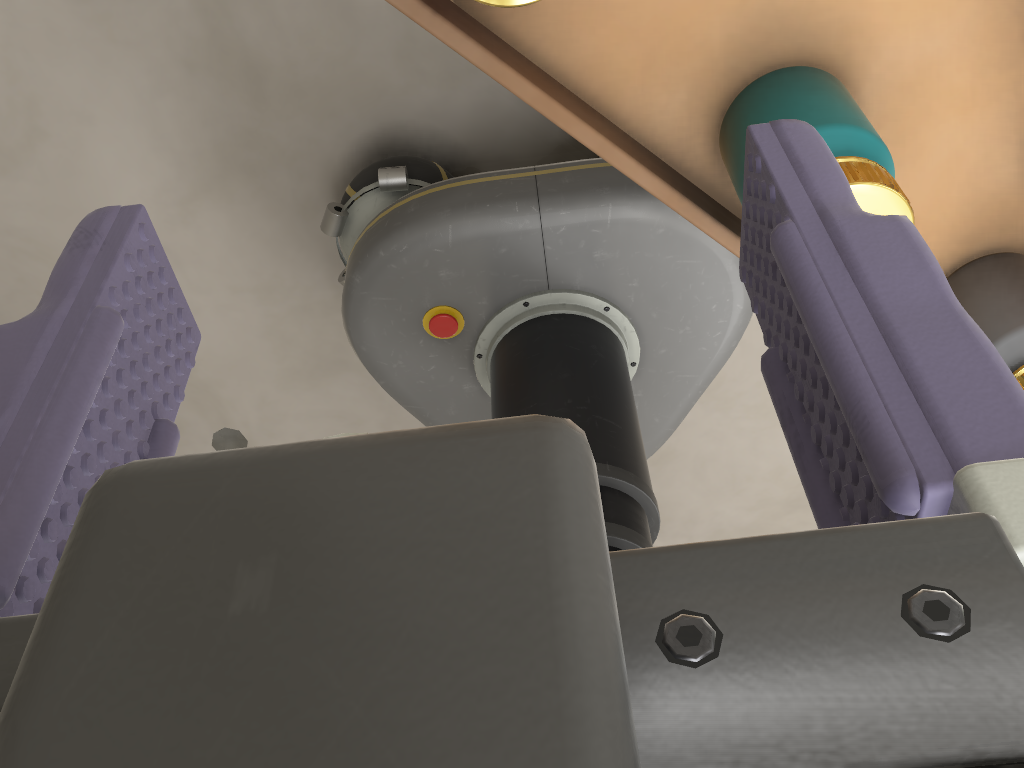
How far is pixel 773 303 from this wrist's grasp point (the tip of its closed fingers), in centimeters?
5.3

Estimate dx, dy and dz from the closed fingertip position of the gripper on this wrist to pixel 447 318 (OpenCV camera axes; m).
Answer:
(-0.063, -0.050, 0.905)

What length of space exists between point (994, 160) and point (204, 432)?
1.345 meters

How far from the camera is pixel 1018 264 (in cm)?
43.4

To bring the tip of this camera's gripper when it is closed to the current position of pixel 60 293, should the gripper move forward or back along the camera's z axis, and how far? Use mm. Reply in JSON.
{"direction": "back", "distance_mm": 25}

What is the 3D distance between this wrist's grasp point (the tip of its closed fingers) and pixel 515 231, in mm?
855

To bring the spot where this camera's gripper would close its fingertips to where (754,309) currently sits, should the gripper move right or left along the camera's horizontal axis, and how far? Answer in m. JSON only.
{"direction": "right", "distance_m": 0.048}

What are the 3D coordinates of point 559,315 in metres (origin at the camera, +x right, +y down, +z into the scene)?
(0.053, -0.076, 1.047)

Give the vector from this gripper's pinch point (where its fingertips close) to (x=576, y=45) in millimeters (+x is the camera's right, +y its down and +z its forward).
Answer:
(35, -109, 215)

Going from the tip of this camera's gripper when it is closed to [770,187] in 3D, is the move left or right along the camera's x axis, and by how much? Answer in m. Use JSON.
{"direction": "right", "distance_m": 0.046}

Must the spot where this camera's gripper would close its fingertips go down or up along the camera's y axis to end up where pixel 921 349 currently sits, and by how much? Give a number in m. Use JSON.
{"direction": "down", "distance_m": 0.021}

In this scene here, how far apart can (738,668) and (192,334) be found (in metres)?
0.121

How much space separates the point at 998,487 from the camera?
8.6 centimetres

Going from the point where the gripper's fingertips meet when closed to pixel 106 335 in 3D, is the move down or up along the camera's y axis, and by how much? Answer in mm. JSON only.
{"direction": "down", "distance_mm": 18}

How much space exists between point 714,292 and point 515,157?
0.338 meters

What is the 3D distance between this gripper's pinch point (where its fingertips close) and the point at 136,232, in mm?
50

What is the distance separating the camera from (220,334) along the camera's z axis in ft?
4.607

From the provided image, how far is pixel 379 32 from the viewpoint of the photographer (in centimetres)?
111.2

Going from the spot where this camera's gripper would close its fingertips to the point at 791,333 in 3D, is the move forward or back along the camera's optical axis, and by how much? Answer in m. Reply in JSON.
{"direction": "back", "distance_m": 0.027}

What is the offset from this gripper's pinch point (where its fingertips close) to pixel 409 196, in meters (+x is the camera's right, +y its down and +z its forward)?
(-0.105, -0.185, 0.893)
